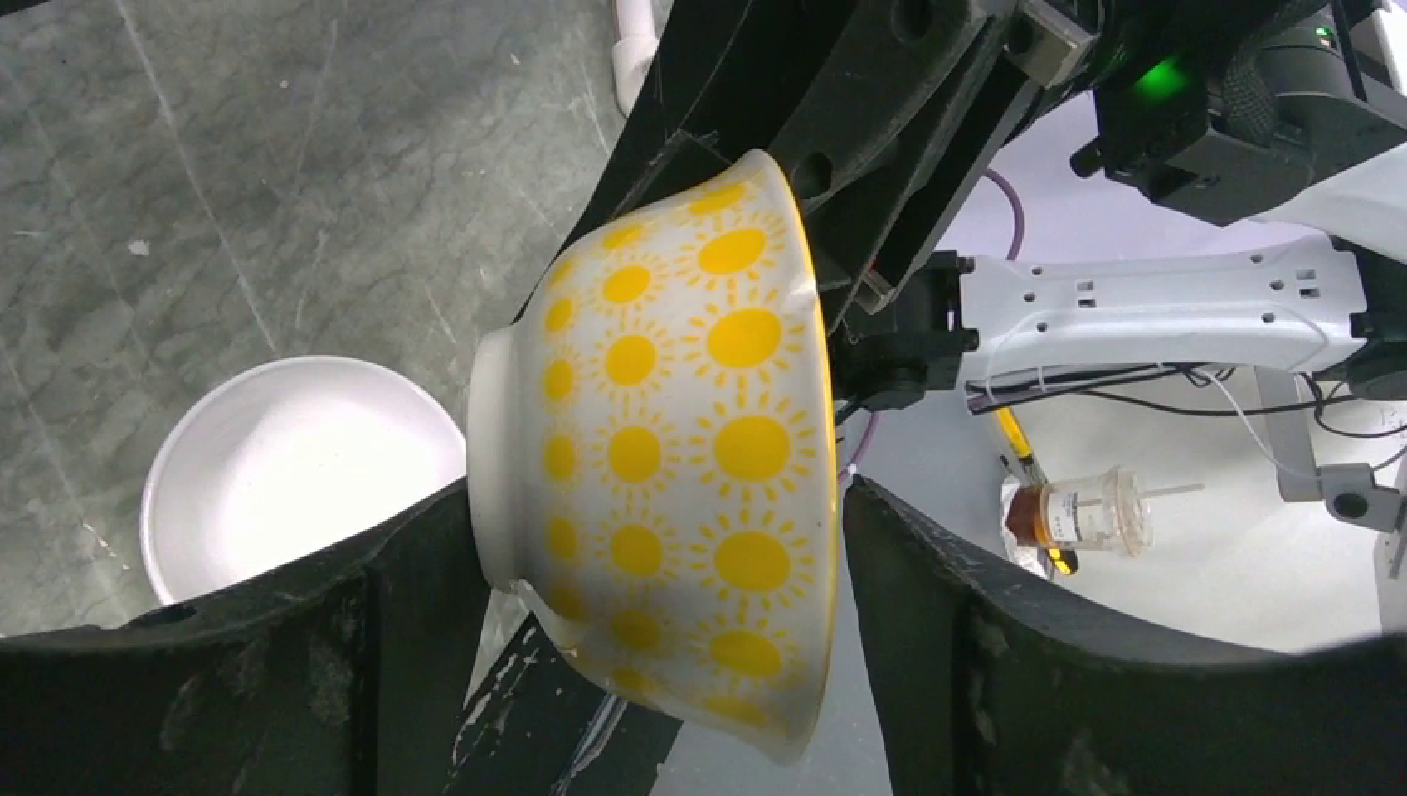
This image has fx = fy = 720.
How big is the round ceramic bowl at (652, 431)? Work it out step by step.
Real span ~ 8.2 cm
Edge pixels: (637, 211), (665, 712)
Apparent span = sqrt((665 - 637)**2 + (712 - 211)**2) = 502 px
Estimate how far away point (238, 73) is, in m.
0.297
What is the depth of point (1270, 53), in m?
0.203
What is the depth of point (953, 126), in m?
0.147
